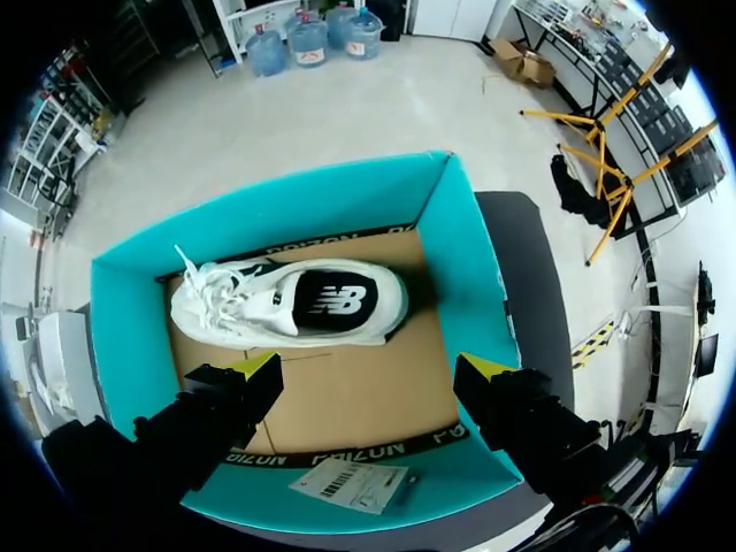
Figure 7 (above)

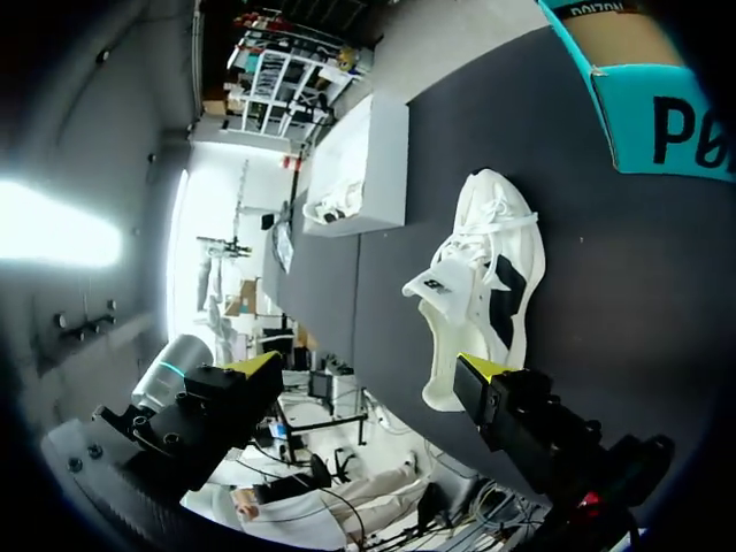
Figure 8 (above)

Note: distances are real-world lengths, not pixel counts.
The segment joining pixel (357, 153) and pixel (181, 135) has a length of 5.006 metres.
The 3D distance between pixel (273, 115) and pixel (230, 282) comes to 3.250 metres.
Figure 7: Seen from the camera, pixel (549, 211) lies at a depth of 1.195 metres.
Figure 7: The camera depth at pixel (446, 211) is 0.208 metres.
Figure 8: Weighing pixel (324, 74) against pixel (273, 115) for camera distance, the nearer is pixel (324, 74).
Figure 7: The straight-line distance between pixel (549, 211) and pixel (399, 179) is 1.520 metres.
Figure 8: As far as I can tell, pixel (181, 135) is 3.120 metres from the camera.
